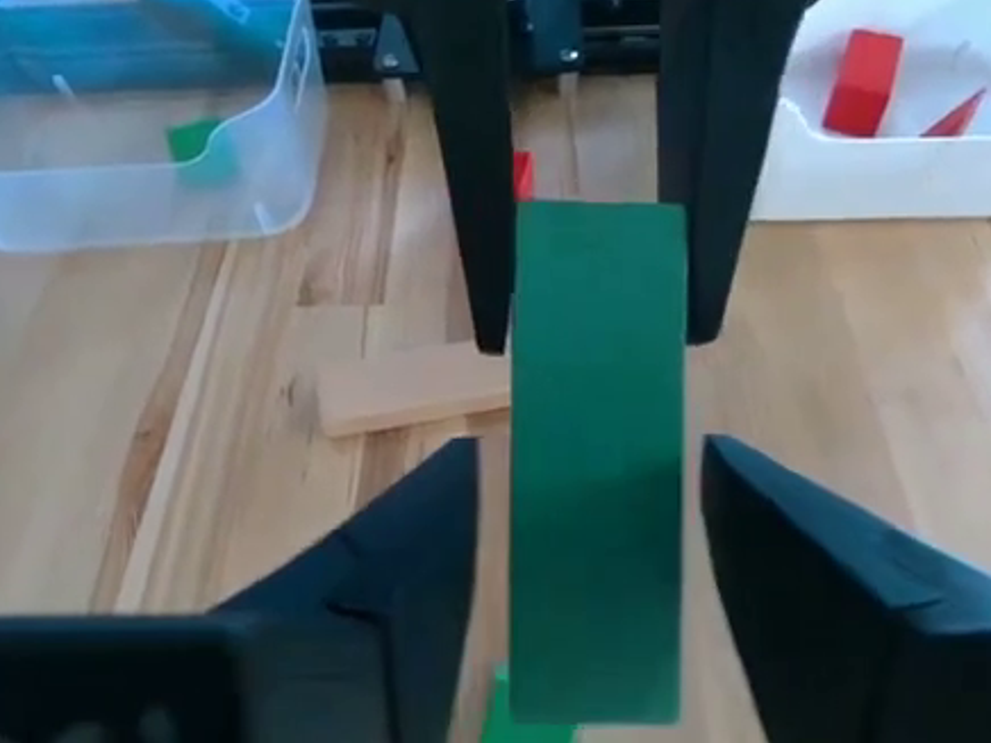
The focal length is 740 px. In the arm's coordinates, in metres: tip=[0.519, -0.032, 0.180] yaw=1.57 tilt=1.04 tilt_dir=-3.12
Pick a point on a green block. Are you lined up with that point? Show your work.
Green block: at (596, 455)
Where the gripper would land if lowered vertically: (599, 466)
Error right in the image ≈ -0.001 m
Error up in the image ≈ -0.004 m
Image right, in the arm's axes = (cos(yaw), sin(yaw)) = (cos(1.57), sin(1.57)) = (0.001, 1.000)
Image up, in the arm's axes = (-sin(yaw), cos(yaw)) = (-1.000, 0.001)
Move = error right * image right + error up * image up = -0.001 * (0.001, 1.000) + (-0.004) * (-1.000, 0.001) = (0.004, -0.001) m
New position = tip + move = (0.519, -0.032) + (0.004, -0.001) = (0.523, -0.033) m
Distance to move = sqrt(0.004^2 + (-0.001)^2) = 0.004 m
Lined up (within 0.02 m)? 0.004 < 0.02, so yes
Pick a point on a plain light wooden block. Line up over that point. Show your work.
Plain light wooden block: at (435, 382)
Where the gripper would land if lowered vertically: (599, 466)
Error right in the image ≈ -0.058 m
Error up in the image ≈ 0.135 m
Image right, in the arm's axes = (cos(yaw), sin(yaw)) = (cos(1.57), sin(1.57)) = (0.001, 1.000)
Image up, in the arm's axes = (-sin(yaw), cos(yaw)) = (-1.000, 0.001)
Move = error right * image right + error up * image up = -0.058 * (0.001, 1.000) + 0.135 * (-1.000, 0.001) = (-0.135, -0.058) m
New position = tip + move = (0.519, -0.032) + (-0.135, -0.058) = (0.384, -0.090) m
Distance to move = sqrt((-0.135)^2 + (-0.058)^2) = 0.147 m
Lined up already (within 0.02 m)? 0.147 >= 0.02, so no
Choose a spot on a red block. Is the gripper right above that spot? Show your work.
Red block: at (860, 98)
Where the gripper would land if lowered vertically: (599, 466)
Error right in the image ≈ 0.168 m
Error up in the image ≈ 0.309 m
Image right, in the arm's axes = (cos(yaw), sin(yaw)) = (cos(1.57), sin(1.57)) = (0.001, 1.000)
Image up, in the arm's axes = (-sin(yaw), cos(yaw)) = (-1.000, 0.001)
Move = error right * image right + error up * image up = 0.168 * (0.001, 1.000) + 0.309 * (-1.000, 0.001) = (-0.309, 0.168) m
New position = tip + move = (0.519, -0.032) + (-0.309, 0.168) = (0.210, 0.136) m
Distance to move = sqrt((-0.309)^2 + 0.168^2) = 0.352 m
Lined up (within 0.02 m)? 0.352 >= 0.02, so no
